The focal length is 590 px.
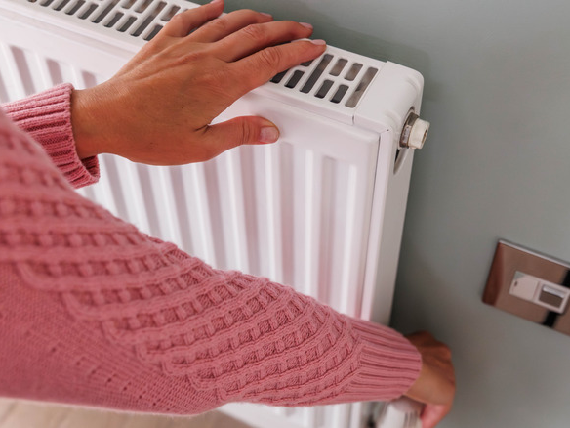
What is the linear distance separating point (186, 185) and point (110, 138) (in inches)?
6.0

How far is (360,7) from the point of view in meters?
0.54

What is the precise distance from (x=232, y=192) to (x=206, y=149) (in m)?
0.11

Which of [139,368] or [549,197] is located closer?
[139,368]

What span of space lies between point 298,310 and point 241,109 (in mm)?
186

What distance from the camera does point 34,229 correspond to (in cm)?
33

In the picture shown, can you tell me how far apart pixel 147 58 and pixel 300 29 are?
0.46ft

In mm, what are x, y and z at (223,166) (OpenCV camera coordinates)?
(-62, -48, 604)

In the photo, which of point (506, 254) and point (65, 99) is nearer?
point (65, 99)

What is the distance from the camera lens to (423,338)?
0.77m

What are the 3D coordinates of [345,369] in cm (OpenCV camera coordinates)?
(6, 14, 54)

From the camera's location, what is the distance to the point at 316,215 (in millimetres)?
583

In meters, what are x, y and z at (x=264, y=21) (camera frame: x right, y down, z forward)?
(-0.02, -0.18, 0.56)

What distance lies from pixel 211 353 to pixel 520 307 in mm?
418

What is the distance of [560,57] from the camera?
48cm

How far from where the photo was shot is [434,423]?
79cm

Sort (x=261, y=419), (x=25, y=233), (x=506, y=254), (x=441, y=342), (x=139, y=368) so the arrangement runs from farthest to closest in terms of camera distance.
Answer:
(x=261, y=419) → (x=441, y=342) → (x=506, y=254) → (x=139, y=368) → (x=25, y=233)

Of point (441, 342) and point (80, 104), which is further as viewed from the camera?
point (441, 342)

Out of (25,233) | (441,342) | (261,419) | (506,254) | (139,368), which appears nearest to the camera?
(25,233)

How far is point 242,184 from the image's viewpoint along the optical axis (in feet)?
2.01

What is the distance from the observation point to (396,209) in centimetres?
61

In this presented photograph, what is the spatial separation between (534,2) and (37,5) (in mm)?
460

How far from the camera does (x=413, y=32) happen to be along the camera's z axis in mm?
529
